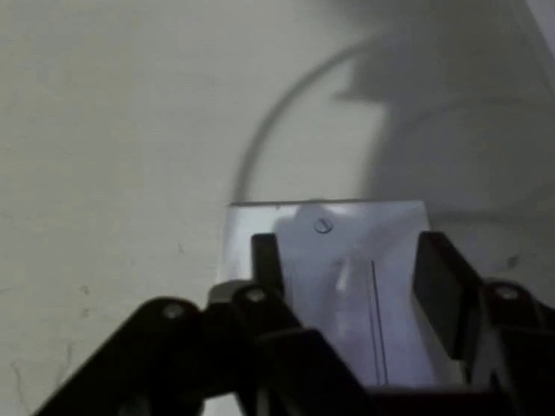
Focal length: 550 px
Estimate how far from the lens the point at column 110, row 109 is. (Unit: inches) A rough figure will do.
The depth is 11 inches.

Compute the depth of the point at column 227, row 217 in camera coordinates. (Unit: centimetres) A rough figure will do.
That's 22 centimetres.

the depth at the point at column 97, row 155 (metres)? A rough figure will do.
The camera is 0.25 metres from the point at column 97, row 155.

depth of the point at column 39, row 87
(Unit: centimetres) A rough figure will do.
Its depth is about 29 centimetres.

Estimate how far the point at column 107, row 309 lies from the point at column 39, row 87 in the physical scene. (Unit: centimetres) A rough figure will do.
15 centimetres or so.

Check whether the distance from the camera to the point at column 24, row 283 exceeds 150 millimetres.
yes

